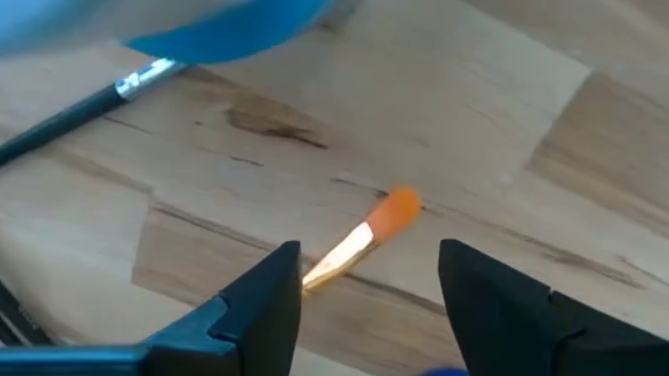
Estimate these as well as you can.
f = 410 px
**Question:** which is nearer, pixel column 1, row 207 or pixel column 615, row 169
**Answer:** pixel column 615, row 169

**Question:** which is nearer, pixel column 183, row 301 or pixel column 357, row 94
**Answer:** pixel column 357, row 94

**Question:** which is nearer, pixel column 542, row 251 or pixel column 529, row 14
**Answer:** pixel column 529, row 14

